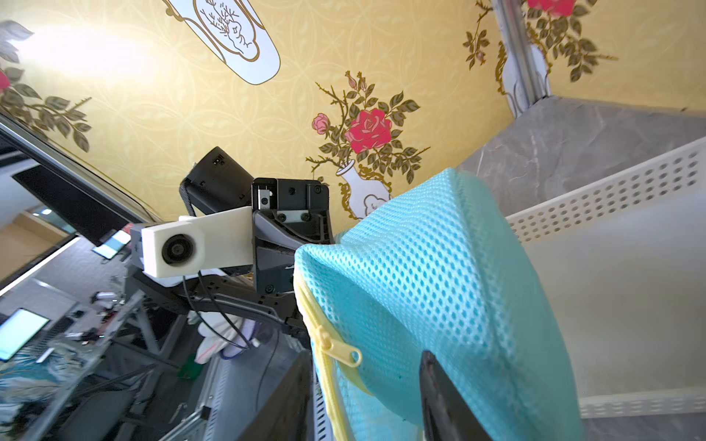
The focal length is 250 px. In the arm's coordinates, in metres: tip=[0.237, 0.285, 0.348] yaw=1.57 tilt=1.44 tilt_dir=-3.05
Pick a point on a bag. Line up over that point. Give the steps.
Bag: at (439, 275)
Going straight down, the gripper lands: below the image
Offset right in the image ≈ 0.037 m
Offset up in the image ≈ 0.024 m
Image right, in the arm's axes = (cos(yaw), sin(yaw)) = (cos(1.57), sin(1.57)) = (0.001, 1.000)
Image up, in the arm's axes = (-sin(yaw), cos(yaw)) = (-1.000, 0.001)
Move = offset right × image right + offset up × image up = 0.037 × (0.001, 1.000) + 0.024 × (-1.000, 0.001) = (-0.024, 0.037) m
Goal = tip + move = (0.237, 0.285) + (-0.024, 0.037) = (0.213, 0.322) m
Length of the move = √((-0.024)² + 0.037²) = 0.044 m
Lined up already (within 0.02 m)? 0.044 ≥ 0.02, so no
